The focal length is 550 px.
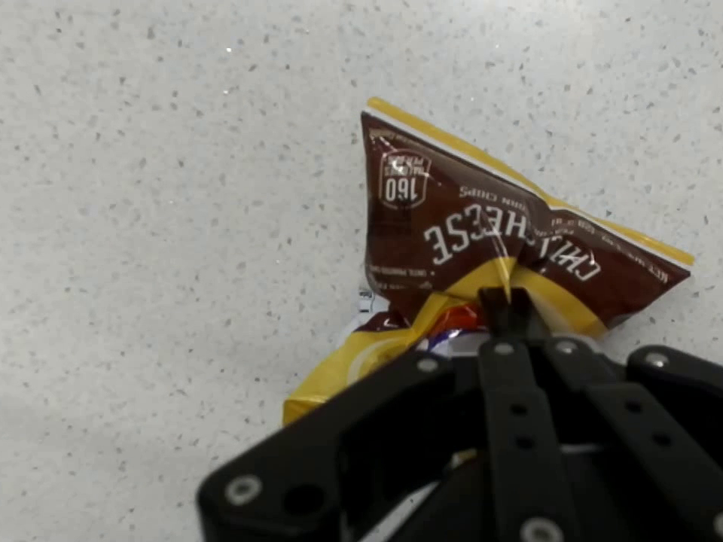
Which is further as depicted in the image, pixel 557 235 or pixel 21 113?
pixel 21 113

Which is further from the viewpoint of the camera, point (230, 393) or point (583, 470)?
point (230, 393)

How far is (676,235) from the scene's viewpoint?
0.211 meters

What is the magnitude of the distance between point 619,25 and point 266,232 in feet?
0.502

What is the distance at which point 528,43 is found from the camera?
0.645 feet

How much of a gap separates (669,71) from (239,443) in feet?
0.747

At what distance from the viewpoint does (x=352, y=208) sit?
0.214 m

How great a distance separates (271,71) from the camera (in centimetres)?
20.4

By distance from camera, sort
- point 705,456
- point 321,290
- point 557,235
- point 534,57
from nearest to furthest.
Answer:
point 705,456, point 557,235, point 534,57, point 321,290

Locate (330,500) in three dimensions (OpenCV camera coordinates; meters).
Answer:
(-0.005, 0.034, 0.083)

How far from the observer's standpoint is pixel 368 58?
0.201 metres

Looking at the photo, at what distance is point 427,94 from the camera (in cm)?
20.3

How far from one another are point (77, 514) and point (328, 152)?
19.3cm

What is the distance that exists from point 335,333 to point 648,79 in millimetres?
156

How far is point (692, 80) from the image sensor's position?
19.6 centimetres

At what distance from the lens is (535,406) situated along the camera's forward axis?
0.308 ft

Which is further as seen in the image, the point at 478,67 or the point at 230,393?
the point at 230,393

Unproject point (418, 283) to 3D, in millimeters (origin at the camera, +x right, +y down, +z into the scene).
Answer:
(18, 4, 172)

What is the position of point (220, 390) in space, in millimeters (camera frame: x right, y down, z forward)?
(-59, 50, 236)

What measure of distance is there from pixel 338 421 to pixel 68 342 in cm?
17.5

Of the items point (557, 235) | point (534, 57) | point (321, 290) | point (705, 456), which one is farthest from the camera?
point (321, 290)

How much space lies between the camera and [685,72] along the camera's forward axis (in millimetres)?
196

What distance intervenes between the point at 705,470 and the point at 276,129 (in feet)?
0.577
